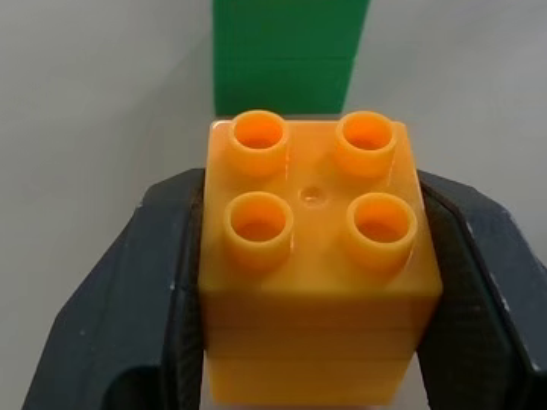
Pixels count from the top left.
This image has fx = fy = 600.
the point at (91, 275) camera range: 69 mm.
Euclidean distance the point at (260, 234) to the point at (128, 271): 19 mm.
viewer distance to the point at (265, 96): 145 mm.
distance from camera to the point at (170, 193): 84 mm.
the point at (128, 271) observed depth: 69 mm.
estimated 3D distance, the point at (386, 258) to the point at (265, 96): 80 mm.
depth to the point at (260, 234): 80 mm.
